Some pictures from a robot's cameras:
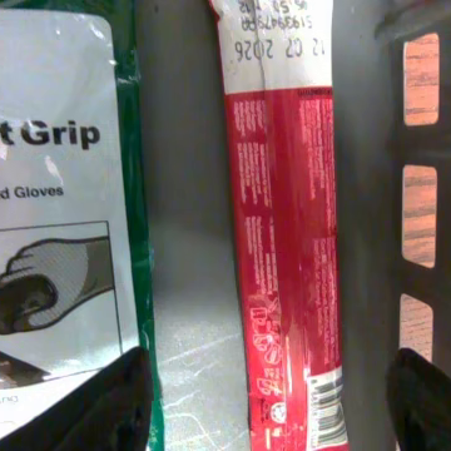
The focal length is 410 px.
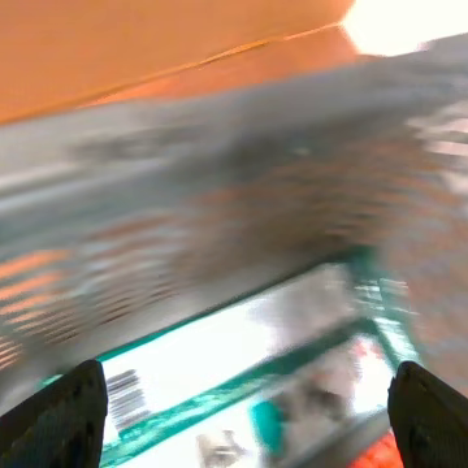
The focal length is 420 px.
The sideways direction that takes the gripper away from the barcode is right.
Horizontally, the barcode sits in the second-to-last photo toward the right.
